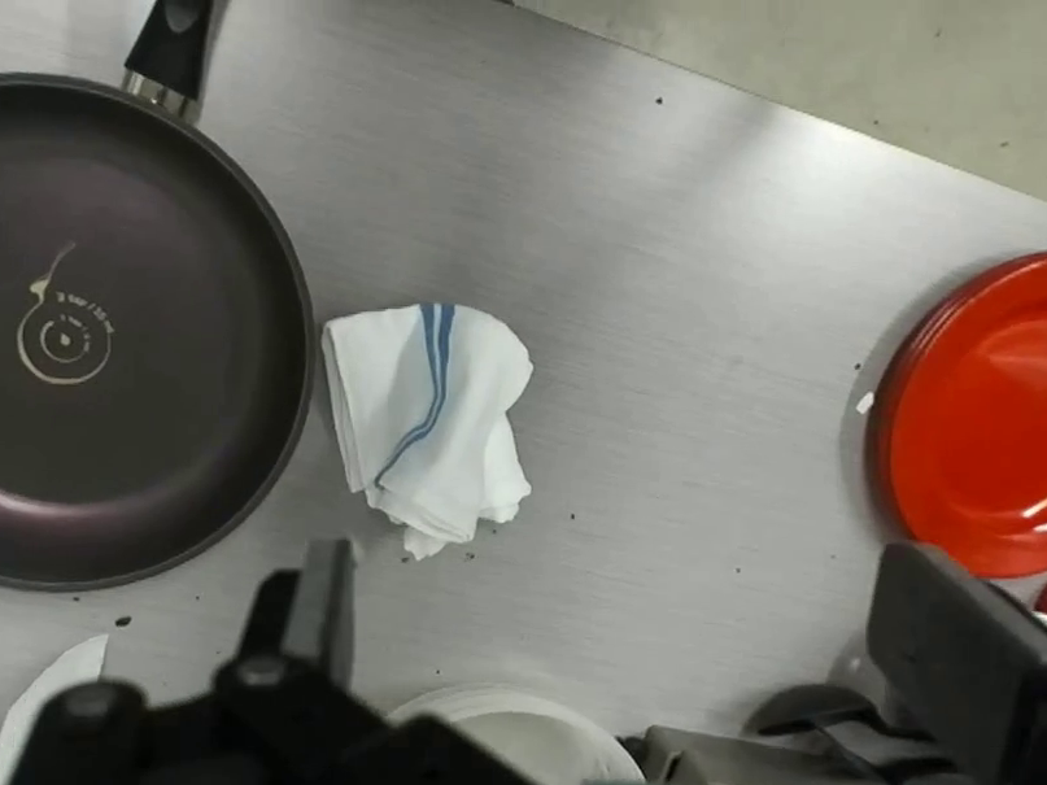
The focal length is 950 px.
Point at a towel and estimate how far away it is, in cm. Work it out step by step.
Position in the image: (426, 361)
Edge pixels: (419, 306), (454, 542)
Apparent span = √((454 − 419)² + (542 − 306)²) = 239 px
Physical span ≈ 16.4 cm
Distance from the camera = focal length × physical span ÷ apparent span = 950 × 16.4 ÷ 239 = 65.2 cm
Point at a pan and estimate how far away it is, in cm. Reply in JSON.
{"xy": [40, 319], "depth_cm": 61.0}
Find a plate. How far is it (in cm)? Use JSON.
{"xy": [1032, 430], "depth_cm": 74.5}
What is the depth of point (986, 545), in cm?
75.7
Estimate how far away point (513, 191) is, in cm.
64.0
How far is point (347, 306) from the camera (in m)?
0.645
